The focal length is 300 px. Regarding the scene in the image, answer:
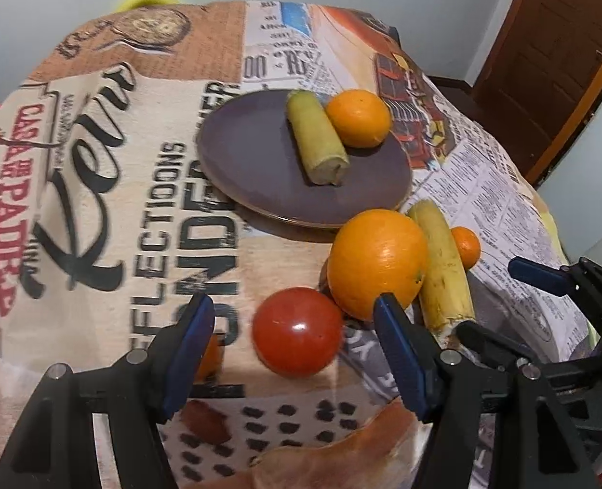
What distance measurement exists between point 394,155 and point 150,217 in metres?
0.224

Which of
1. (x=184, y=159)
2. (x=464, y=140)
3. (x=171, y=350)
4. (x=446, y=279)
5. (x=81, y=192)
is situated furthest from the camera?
(x=464, y=140)

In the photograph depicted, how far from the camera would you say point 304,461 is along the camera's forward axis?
4.86 inches

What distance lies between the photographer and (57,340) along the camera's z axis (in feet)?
0.435

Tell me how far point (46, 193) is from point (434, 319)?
11.11 inches

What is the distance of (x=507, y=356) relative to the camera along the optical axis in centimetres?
12.0

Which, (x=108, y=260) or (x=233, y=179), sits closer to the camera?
(x=108, y=260)

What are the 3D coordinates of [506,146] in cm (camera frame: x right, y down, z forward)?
(137.5, -61.9, 154.7)

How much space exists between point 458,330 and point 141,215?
0.732 ft

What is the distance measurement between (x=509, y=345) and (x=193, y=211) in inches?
8.67

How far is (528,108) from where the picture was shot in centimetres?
135.0

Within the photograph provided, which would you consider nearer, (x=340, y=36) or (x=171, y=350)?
(x=171, y=350)

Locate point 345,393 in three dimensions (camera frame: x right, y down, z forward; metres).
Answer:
(0.026, 0.088, 0.158)

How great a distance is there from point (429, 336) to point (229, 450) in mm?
121

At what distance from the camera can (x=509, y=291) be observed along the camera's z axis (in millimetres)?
218

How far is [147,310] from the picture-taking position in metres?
0.163

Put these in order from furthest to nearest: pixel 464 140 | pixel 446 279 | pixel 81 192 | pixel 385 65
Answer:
pixel 385 65 > pixel 464 140 > pixel 81 192 > pixel 446 279

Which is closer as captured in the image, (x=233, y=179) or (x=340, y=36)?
(x=233, y=179)

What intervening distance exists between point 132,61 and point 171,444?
38.9cm

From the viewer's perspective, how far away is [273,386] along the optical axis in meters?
0.154

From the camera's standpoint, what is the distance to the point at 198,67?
31.4 cm

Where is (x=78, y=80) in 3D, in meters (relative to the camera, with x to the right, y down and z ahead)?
(-0.274, -0.195, 0.244)

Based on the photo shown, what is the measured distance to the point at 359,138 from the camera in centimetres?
25.5
